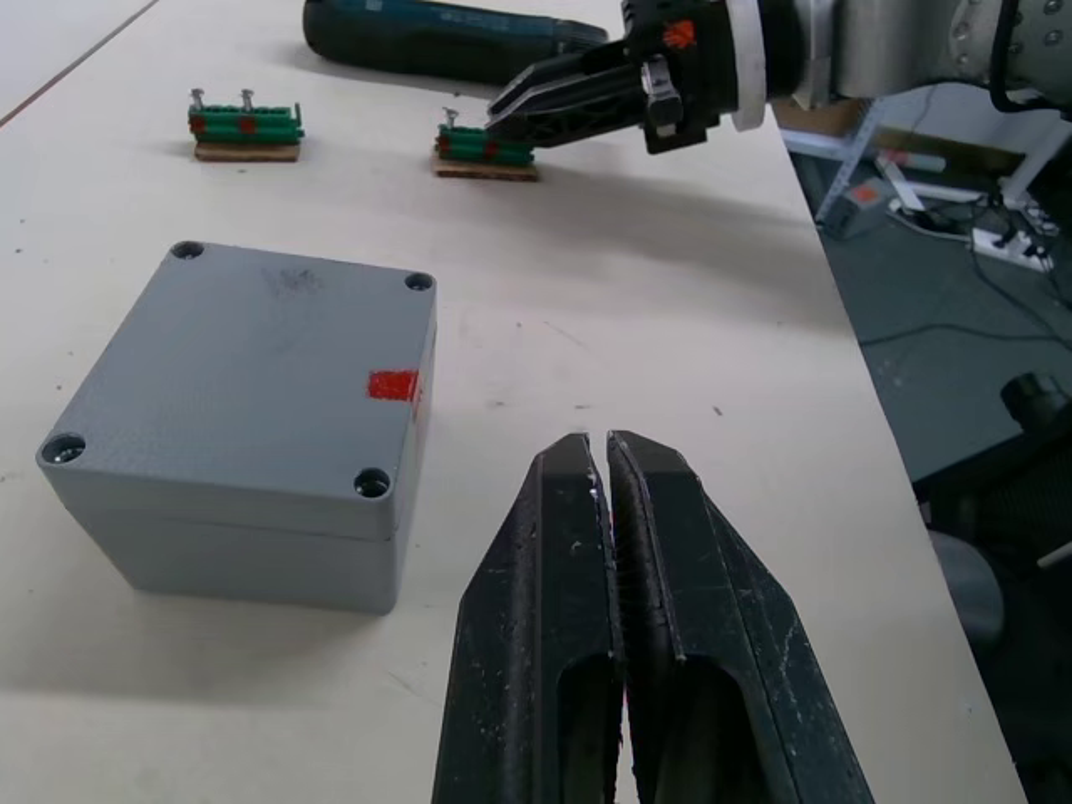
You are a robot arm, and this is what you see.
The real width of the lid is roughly 7.1 centimetres.
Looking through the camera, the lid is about 15.3 centimetres away.
